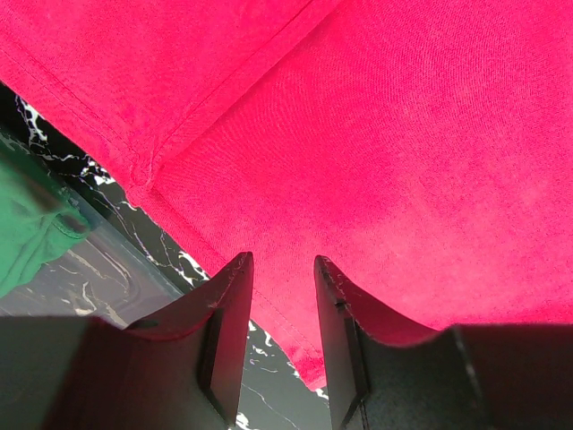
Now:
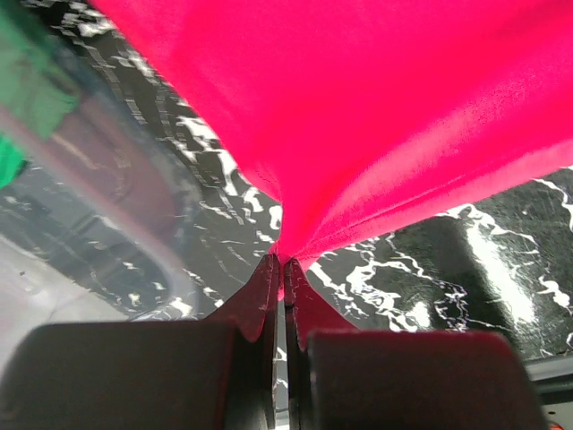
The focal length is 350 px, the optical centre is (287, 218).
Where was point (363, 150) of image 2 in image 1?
hidden
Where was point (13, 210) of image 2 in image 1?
[31, 298]
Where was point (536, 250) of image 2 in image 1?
hidden
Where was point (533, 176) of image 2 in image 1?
hidden
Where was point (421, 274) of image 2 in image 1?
hidden
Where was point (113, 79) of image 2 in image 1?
[120, 217]
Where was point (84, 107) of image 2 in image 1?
[94, 235]
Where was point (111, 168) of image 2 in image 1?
[118, 280]
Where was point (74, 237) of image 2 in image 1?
hidden
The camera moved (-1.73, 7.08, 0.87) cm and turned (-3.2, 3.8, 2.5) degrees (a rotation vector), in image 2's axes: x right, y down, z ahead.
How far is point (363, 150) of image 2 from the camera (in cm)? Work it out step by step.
Same point in image 1: hidden, so can't triangulate
Estimated depth ≈ 18.8 cm
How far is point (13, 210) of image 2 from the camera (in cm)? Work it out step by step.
Same point in image 1: (31, 298)
Lens distortion: small
With the camera's turn undone = (31, 298) rotated by (3.2, -3.8, -2.5) degrees = (1, 293)
Shift in y = 293 - 210 = 83 px
Pixels from centre = 293 - 218 = 75 px
Depth = (focal length · move down - pixels from centre · move ahead) / shift = (350 · 7.08 - 75 · 0.87) / 83 = (2478 - 65.25) / 83 = 2412.75 / 83 = 29.1 cm
